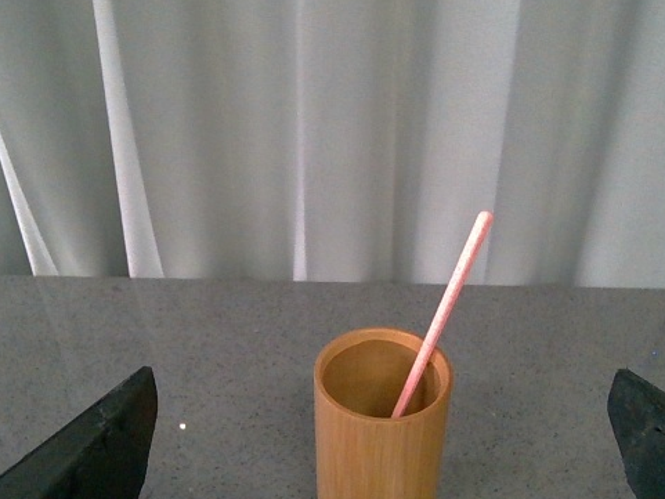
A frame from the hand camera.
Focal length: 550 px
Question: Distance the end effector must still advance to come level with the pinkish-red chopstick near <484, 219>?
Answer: 20.1 centimeters

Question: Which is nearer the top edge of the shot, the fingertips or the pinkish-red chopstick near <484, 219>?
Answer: the pinkish-red chopstick near <484, 219>

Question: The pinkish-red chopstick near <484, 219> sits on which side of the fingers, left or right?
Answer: right

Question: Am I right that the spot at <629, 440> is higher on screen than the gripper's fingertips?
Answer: no

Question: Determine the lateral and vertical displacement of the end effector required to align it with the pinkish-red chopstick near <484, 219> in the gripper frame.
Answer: right: 7.9 centimeters, then down: 6.4 centimeters

